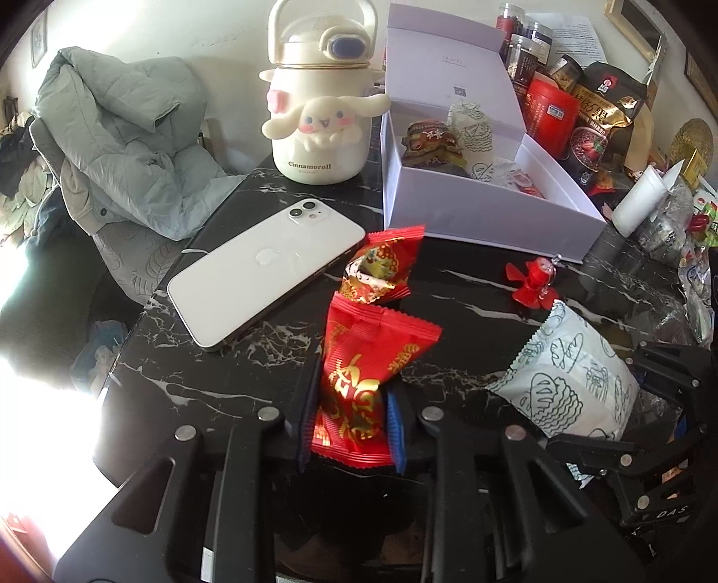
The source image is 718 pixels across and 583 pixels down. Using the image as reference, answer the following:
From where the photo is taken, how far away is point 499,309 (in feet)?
0.596

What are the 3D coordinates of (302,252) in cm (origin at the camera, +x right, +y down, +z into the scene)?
(-3.5, -2.5, 19.3)

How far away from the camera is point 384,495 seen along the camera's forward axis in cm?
10.9

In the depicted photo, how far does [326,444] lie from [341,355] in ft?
0.134

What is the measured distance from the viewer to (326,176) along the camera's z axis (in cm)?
24.0

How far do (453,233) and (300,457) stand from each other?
204 millimetres

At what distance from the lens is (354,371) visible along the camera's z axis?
0.103 metres

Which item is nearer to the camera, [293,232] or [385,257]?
[385,257]

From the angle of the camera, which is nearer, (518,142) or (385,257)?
(385,257)

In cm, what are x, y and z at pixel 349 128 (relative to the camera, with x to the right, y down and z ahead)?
(-0.1, -12.5, 19.1)

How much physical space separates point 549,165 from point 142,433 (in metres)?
0.488

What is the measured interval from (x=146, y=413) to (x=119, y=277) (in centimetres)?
58.1

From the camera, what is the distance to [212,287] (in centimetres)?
16.9

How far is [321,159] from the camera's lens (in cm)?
22.1

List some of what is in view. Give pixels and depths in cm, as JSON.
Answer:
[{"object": "black marble table", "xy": [471, 287], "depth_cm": 19.3}, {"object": "white phone", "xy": [265, 269], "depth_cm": 18.2}]

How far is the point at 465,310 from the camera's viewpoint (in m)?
0.180

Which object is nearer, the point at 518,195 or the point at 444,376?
the point at 444,376

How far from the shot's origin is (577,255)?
0.713ft
